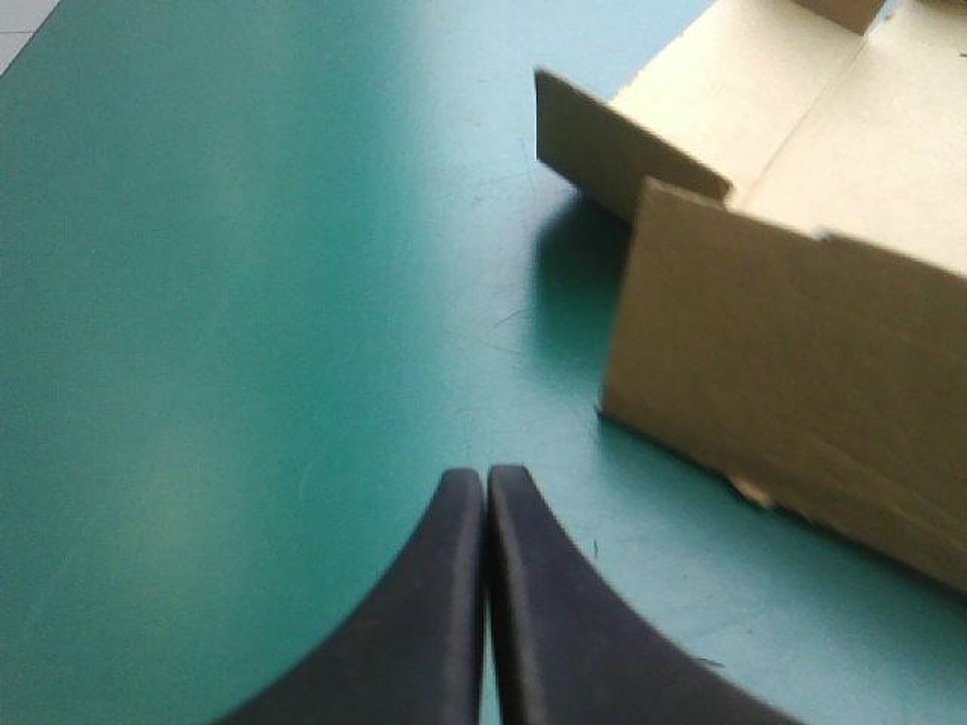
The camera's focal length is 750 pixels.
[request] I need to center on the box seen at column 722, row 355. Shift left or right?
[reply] Looks like right.
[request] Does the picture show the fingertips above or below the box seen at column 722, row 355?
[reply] The fingertips appear below the box seen at column 722, row 355 in the picture.
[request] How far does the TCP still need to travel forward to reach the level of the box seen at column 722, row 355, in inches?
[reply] 5.8 in from the fingertips.
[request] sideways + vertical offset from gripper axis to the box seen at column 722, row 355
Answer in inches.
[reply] Shift 3.5 in to the right and 1.3 in down.
